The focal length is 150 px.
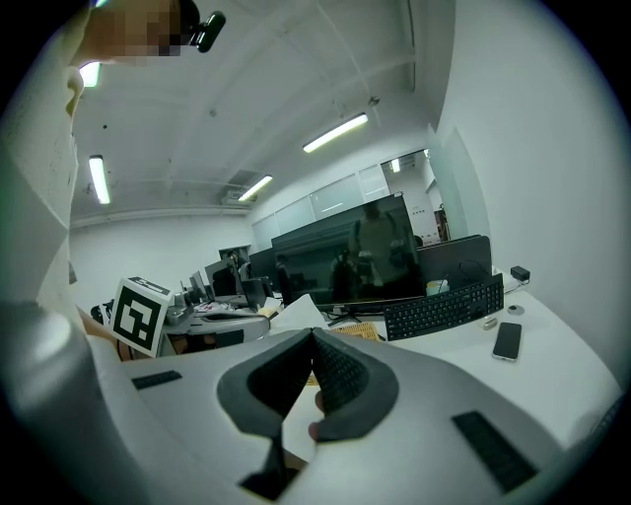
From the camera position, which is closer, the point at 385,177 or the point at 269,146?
the point at 385,177

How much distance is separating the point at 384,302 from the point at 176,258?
4.347m

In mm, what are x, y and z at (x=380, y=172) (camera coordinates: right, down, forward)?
(1230, -1567, 2484)

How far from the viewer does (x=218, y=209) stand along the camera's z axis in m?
3.615

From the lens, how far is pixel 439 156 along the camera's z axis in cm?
155.5

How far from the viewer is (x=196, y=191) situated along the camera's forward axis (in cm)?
326.5

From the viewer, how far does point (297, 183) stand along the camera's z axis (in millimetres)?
3347

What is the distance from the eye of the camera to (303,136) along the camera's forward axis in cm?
274.2

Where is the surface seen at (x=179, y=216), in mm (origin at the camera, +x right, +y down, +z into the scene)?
(-3511, -990, 3011)

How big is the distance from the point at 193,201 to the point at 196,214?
0.355m

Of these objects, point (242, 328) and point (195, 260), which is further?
point (195, 260)

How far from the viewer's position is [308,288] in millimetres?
640

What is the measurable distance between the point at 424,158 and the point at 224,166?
4.312m

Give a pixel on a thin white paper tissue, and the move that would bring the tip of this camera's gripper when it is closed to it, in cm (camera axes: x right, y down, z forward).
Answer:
[299,310], offset (-1.6, 2.8, 10.1)

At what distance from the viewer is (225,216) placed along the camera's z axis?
4.029 m

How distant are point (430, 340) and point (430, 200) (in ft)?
10.278

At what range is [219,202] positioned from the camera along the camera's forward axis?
12.494 ft

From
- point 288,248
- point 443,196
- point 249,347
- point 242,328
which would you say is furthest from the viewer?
point 443,196
